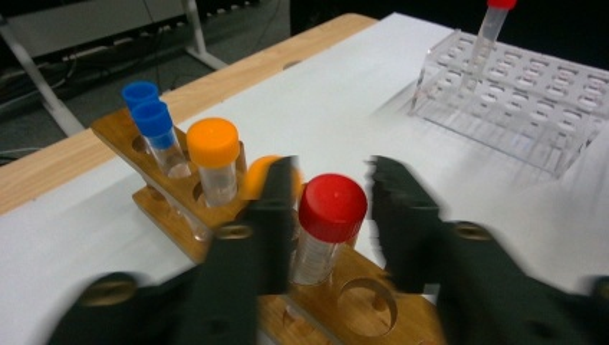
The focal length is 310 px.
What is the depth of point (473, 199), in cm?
26.9
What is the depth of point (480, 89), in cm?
29.0
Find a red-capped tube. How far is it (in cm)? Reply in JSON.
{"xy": [326, 227], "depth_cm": 8.7}
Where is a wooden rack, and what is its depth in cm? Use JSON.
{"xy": [216, 216], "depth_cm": 14.8}
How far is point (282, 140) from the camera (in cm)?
32.0
